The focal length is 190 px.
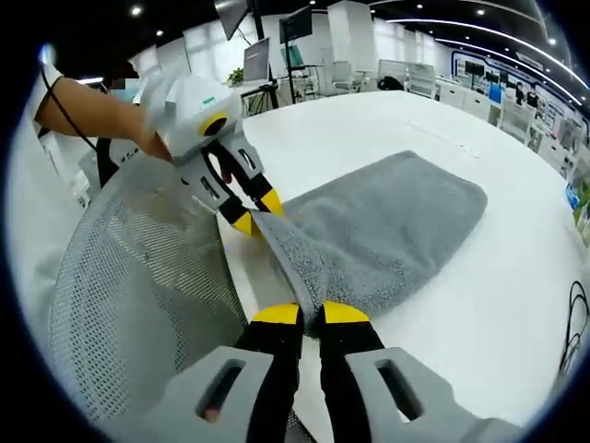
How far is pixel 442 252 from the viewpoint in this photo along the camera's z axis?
0.609ft

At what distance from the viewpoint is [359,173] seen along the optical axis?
12.52 inches

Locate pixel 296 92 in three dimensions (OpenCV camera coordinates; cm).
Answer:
(-10.8, -157.2, 214.5)

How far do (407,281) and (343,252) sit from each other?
75 mm

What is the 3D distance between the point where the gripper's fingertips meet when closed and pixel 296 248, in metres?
0.04

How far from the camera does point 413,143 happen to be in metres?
0.40

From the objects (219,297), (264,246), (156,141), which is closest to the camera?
(156,141)

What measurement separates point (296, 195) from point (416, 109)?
2.308 feet

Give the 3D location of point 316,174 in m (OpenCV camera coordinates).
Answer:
(0.021, -0.074, 0.346)

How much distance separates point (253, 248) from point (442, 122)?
73.0 cm

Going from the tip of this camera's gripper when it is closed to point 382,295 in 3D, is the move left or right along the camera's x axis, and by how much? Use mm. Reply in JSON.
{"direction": "right", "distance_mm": 60}

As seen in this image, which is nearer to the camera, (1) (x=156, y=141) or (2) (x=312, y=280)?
(2) (x=312, y=280)

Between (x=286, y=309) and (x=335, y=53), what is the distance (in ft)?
16.57

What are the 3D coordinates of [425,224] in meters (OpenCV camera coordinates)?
(0.153, 0.011, 0.214)

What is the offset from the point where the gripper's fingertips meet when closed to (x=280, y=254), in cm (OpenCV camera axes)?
(-3.0, -2.6, 2.2)

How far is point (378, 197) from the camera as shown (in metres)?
0.26

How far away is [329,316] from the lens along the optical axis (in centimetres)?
9.0

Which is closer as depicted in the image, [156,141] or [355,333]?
[355,333]

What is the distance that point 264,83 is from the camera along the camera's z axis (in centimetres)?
74.2

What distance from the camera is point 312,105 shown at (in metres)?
0.74

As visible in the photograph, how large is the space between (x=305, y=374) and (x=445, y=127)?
0.73 meters

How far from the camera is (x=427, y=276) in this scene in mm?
175

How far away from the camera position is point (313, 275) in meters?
0.13

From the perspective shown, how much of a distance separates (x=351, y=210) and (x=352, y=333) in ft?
0.62

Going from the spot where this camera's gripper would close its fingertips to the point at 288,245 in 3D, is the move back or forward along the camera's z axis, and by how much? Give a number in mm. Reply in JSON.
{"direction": "forward", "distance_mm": 31}

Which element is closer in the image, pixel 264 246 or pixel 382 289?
pixel 382 289

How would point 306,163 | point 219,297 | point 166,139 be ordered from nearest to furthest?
point 166,139 → point 219,297 → point 306,163
